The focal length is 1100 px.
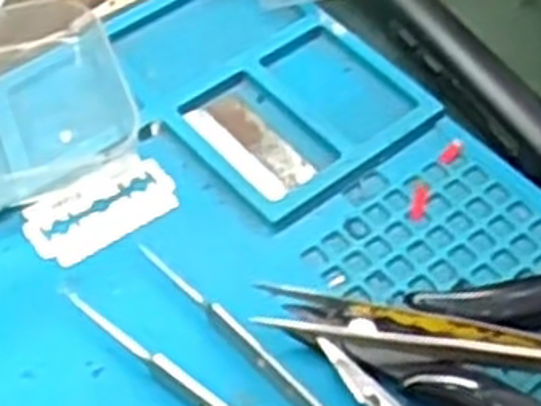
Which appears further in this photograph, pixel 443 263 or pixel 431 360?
pixel 443 263

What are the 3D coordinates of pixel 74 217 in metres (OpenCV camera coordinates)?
(-0.053, 0.004, 0.295)

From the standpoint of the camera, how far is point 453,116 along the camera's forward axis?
33.0cm

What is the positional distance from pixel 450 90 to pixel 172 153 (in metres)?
0.086

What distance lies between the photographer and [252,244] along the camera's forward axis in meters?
0.294

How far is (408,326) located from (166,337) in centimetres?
6.0

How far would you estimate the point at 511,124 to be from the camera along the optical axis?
32.0cm

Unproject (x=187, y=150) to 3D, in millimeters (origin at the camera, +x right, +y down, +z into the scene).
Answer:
(-24, -15, 312)

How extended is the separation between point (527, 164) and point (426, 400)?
0.278ft

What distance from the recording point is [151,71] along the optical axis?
1.074ft

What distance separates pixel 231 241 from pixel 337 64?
0.076 metres

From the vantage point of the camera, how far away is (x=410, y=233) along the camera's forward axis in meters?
0.305

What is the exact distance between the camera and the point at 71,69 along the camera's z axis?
321mm

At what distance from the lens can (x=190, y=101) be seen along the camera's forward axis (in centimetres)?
32.1

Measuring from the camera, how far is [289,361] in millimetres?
271

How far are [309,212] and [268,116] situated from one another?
0.119ft

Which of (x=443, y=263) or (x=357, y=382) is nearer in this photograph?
(x=357, y=382)

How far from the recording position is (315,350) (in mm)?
273

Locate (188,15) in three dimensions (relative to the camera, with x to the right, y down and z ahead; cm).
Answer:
(-2.6, -5.9, 34.3)

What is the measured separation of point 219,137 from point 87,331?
0.074 metres

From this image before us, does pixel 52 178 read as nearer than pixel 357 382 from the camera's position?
No
